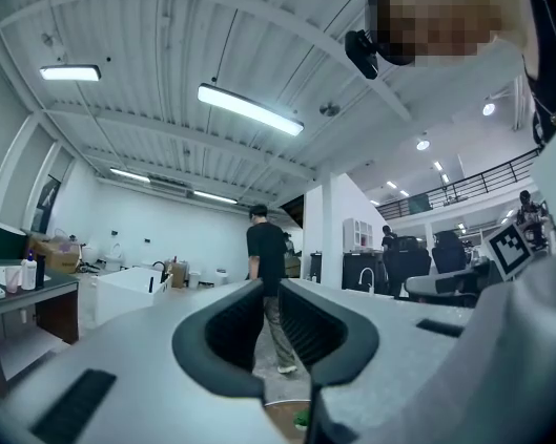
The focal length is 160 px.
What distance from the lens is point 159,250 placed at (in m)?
3.75

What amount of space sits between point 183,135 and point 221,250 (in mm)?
3468

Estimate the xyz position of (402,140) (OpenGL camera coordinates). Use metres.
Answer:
(1.503, 0.925, -1.487)

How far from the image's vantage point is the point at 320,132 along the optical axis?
1936 millimetres

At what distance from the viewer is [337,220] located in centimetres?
236.1

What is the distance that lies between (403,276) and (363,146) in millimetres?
1735

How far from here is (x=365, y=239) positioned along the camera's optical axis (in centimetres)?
365.5

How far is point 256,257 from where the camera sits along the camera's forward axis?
4.807 ft

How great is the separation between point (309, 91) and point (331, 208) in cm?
159.7

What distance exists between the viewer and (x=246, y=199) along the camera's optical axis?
4.40 metres

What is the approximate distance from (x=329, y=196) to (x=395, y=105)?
1516 millimetres

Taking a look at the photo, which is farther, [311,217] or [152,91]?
[311,217]

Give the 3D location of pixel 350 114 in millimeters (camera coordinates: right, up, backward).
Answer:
(899, 1260, -1574)

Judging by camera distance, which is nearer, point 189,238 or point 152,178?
point 152,178

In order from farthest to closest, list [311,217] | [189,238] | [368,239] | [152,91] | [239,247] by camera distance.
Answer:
[239,247]
[189,238]
[368,239]
[311,217]
[152,91]

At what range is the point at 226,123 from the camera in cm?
183.9

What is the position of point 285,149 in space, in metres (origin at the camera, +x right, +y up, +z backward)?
(0.129, 1.158, -2.374)

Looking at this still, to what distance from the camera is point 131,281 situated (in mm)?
1477

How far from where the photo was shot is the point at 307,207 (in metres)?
3.27

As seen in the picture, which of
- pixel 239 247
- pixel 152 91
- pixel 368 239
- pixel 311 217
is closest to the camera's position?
pixel 152 91

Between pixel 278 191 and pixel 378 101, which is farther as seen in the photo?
pixel 278 191

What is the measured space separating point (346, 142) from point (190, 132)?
7.525 ft

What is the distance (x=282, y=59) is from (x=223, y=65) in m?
0.57
